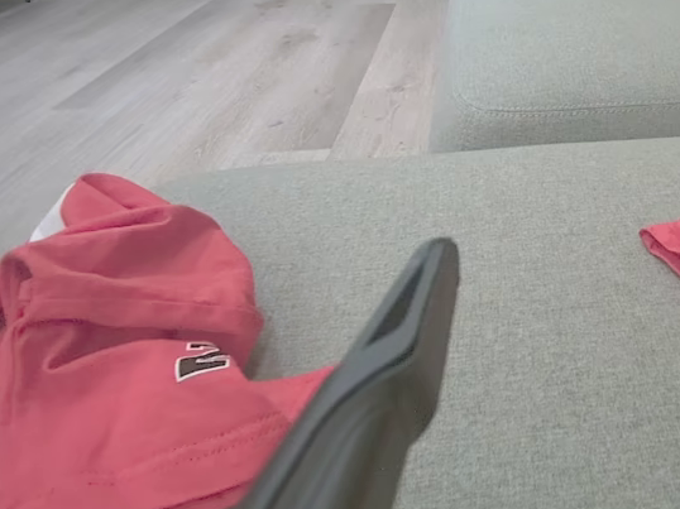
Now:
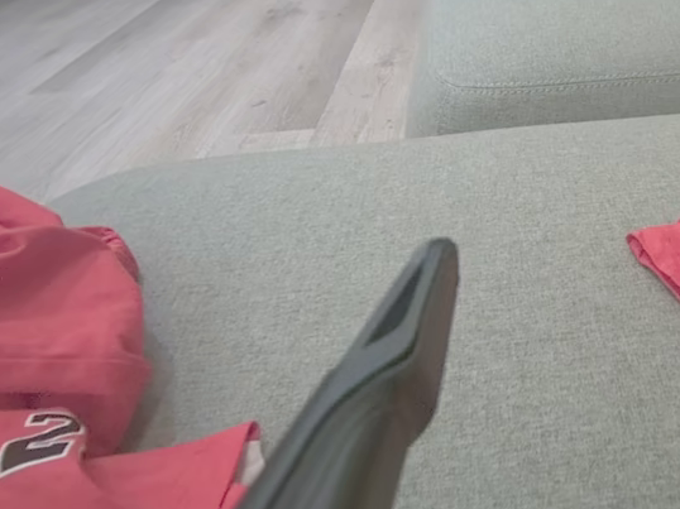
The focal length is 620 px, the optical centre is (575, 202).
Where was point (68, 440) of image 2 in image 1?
[225, 358]
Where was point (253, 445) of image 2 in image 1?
hidden
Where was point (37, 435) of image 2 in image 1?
[198, 355]
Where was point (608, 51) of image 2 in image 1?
[616, 81]
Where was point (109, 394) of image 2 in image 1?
[240, 334]
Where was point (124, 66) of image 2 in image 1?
[145, 85]
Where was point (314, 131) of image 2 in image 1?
[330, 151]
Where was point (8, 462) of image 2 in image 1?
[184, 371]
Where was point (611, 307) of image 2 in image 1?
[628, 284]
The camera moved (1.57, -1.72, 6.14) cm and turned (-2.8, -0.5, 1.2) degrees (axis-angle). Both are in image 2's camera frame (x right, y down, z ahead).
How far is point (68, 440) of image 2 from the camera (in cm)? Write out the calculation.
In image 1: (225, 358)
Lens distortion: too large to triangulate
Depth ≈ 16.8 cm
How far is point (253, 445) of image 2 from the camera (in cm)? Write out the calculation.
In image 1: hidden, so can't triangulate
Depth ≈ 20.4 cm
